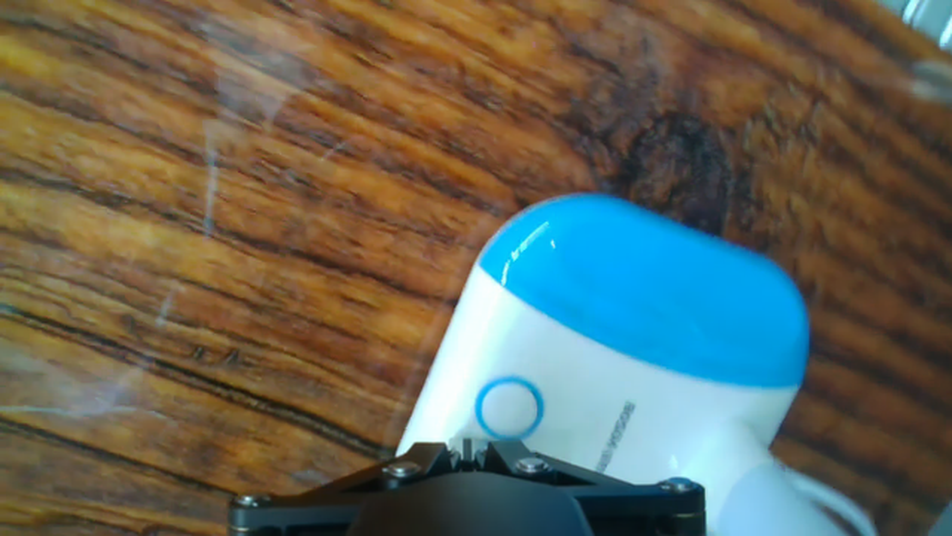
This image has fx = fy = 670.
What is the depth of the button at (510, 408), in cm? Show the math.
True size ≈ 2.5 cm
Opposite edges: (475, 408), (542, 408)
Size in the image = 542 − 475 = 67 px
Depth = focal length × true size / size in the image = 670 × 2.5 / 67 = 25.0 cm
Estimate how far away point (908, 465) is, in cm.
35.1
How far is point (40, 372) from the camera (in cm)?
24.3
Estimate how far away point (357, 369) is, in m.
0.269
